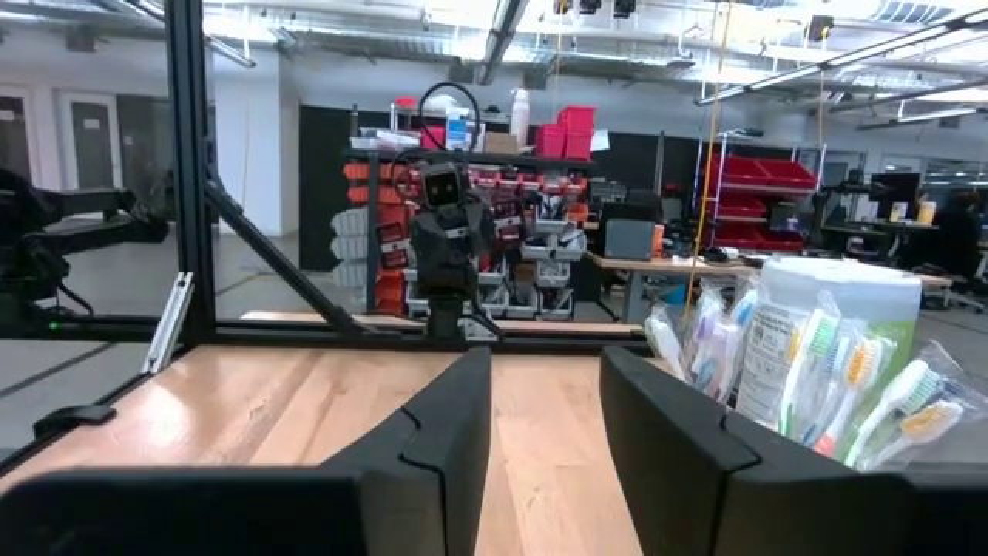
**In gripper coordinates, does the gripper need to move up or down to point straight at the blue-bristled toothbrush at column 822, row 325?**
down

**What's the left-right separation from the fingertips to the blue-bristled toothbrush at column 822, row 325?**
right by 211 millimeters

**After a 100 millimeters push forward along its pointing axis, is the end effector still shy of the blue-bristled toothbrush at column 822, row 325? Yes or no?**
yes

